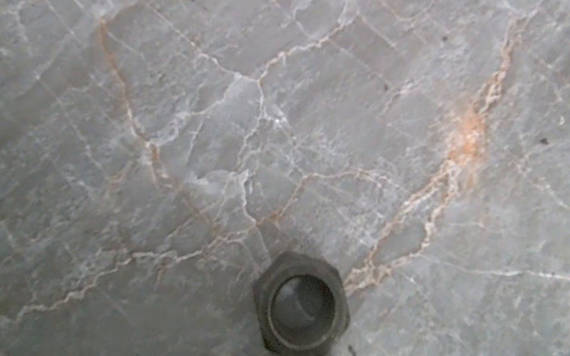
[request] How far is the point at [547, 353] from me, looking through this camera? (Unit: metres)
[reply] 0.111 metres.
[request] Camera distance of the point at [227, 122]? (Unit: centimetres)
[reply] 10.4 centimetres.
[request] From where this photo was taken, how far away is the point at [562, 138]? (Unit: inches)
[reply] 4.5 inches.
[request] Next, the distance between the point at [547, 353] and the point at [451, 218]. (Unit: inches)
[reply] 1.7 inches.
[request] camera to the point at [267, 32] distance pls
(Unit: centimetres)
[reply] 10.6 centimetres.
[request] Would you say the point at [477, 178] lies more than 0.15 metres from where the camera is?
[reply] No.
